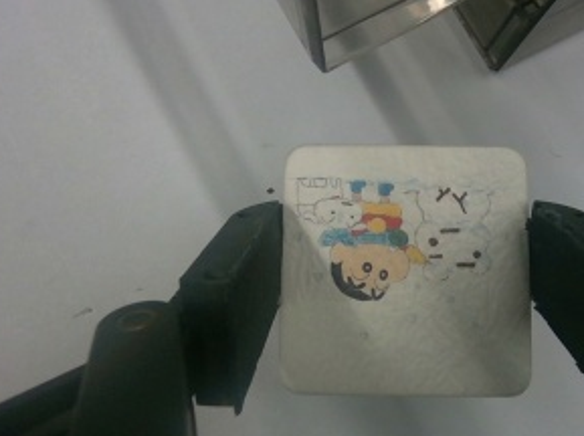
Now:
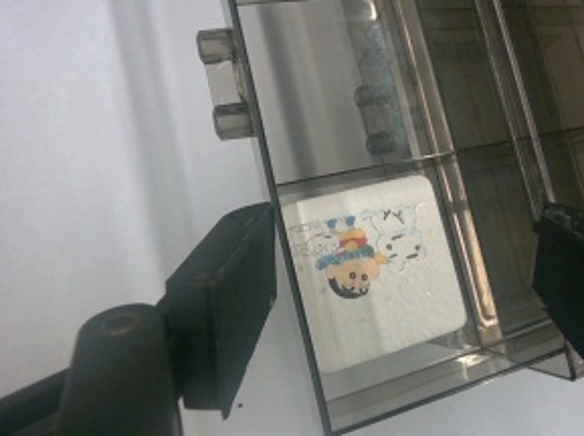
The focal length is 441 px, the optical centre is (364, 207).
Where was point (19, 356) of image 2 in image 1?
[4, 178]
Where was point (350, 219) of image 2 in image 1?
moved
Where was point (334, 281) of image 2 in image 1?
moved
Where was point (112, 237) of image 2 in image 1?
[70, 33]
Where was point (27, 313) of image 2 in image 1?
[0, 132]
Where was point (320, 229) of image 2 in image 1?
moved
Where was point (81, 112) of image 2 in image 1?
out of view
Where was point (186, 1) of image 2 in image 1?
out of view
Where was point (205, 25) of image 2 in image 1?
out of view
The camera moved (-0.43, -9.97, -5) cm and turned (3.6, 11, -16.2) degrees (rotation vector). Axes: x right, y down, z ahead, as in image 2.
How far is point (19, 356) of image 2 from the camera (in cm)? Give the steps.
In image 1: (4, 178)
Lens distortion: small
Corrected for the turn = (4, 178) rotated by (-3.6, -11, 16.2) degrees = (-134, 71)
Disparity in y = 71 − 356 = -285 px
Pixels from centre = 71 − 207 = -136 px
Depth = (focal length × move down − pixels from centre × move ahead) / disparity = (441 × (-9.97) − (-136) × (-5)) / (-285) = (-4396.77 − 680) / (-285) = -5076.77 / (-285) = 17.8 cm
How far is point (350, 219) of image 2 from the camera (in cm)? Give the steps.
In image 1: it moved, so can't triangulate
Depth ≈ 15.1 cm
